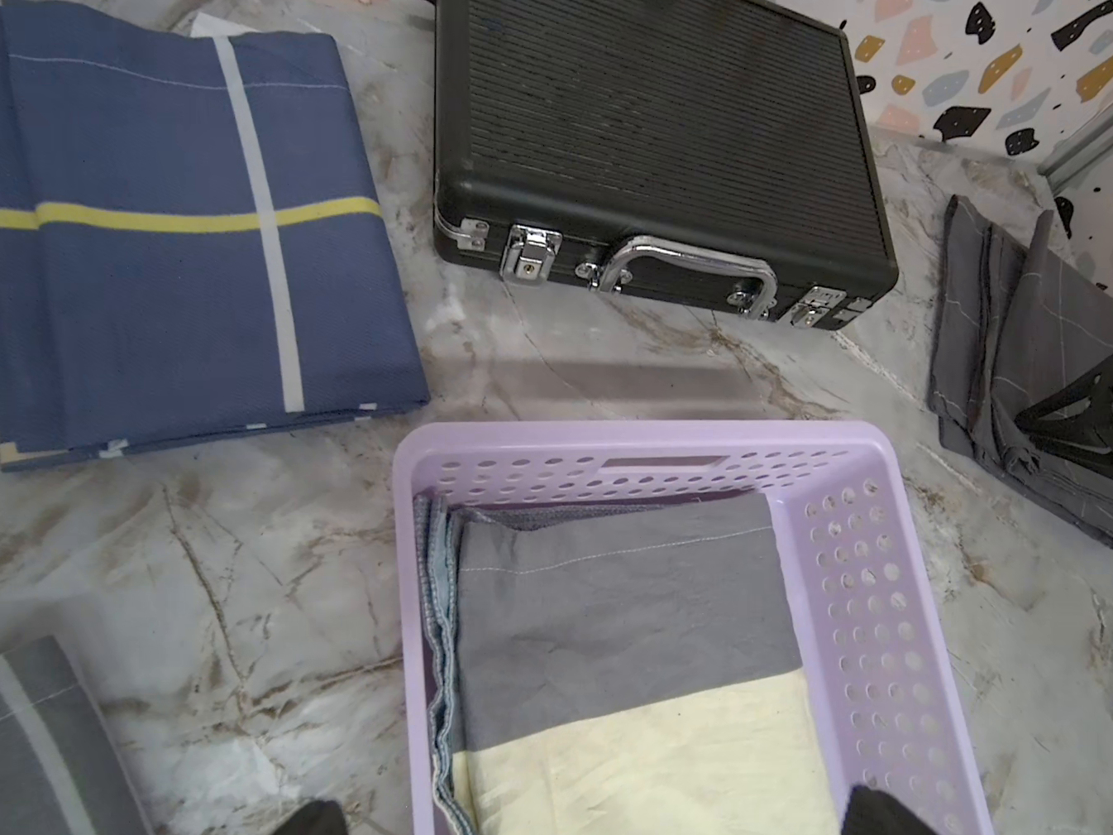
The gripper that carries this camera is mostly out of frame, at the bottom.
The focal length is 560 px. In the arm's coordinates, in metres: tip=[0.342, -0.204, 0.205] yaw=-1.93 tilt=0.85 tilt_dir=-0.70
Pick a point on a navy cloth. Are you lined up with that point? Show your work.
Navy cloth: pixel (130, 320)
Spot straight below the gripper: (462, 739)
Gap right in the picture ~ -0.157 m
Gap up in the picture ~ 0.167 m
Picture right, in the arm's axes = (cos(yaw), sin(yaw)) = (cos(-1.93), sin(-1.93)) = (-0.352, -0.936)
Picture up, in the arm's axes = (-sin(yaw), cos(yaw)) = (0.936, -0.352)
Move = gap right * picture right + gap up * picture up = -0.157 * (-0.352, -0.936) + 0.167 * (0.936, -0.352) = (0.212, 0.088) m
New position = tip + move = (0.342, -0.204) + (0.212, 0.088) = (0.554, -0.116) m
Length of the move = sqrt(0.212**2 + 0.088**2) = 0.230 m
Lined up (within 0.02 m)? 0.230 >= 0.02, so no
